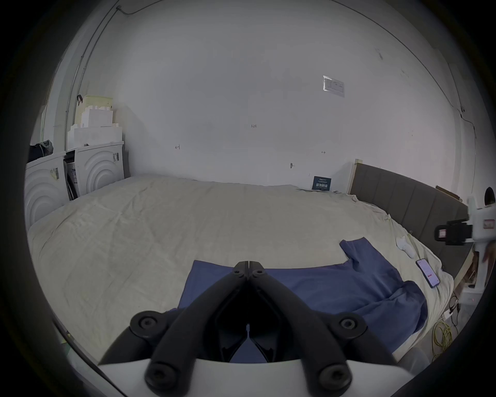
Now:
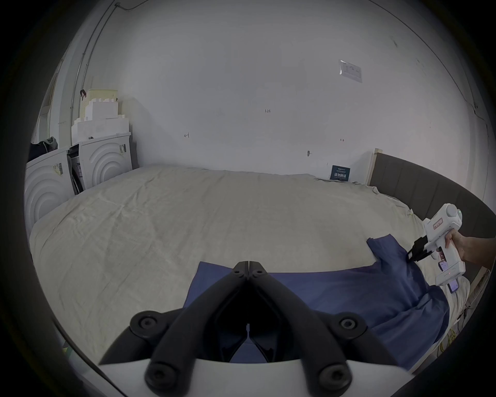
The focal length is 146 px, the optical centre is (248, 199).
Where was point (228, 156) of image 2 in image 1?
[216, 168]
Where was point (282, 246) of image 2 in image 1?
[263, 247]
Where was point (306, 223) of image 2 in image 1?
[285, 229]
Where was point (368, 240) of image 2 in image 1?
[341, 242]
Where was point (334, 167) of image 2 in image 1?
[316, 177]
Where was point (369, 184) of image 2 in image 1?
[349, 192]
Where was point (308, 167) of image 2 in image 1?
[291, 178]
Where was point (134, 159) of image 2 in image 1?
[126, 168]
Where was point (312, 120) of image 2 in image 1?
[295, 134]
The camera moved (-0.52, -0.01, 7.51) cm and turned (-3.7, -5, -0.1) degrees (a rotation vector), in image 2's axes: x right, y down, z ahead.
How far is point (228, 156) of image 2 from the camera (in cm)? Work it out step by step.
Same point in image 1: (216, 168)
Lens distortion: small
Corrected for the turn = (216, 168) rotated by (3.7, 5, 0.1) degrees = (229, 158)
Shift in y = 158 − 156 = 2 px, too small to triangulate
Depth ≈ 110.4 cm
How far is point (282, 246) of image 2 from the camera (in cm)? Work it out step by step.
Same point in image 1: (263, 247)
Lens distortion: small
Corrected for the turn = (263, 247) rotated by (3.7, 5, 0.1) degrees = (276, 237)
Shift in y = 237 − 246 = -9 px, too small to triangulate
Depth ≈ 35.8 cm
